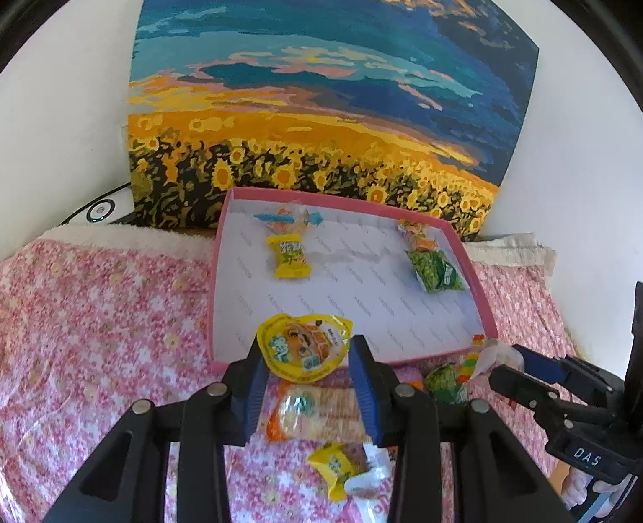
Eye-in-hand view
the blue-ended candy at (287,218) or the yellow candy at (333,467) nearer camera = The yellow candy.
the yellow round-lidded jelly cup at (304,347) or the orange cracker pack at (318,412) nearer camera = The yellow round-lidded jelly cup.
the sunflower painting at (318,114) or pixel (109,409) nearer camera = Pixel (109,409).
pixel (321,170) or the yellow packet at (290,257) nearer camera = The yellow packet at (290,257).
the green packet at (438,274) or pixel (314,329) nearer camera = Pixel (314,329).
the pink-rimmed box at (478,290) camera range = 0.262 m.
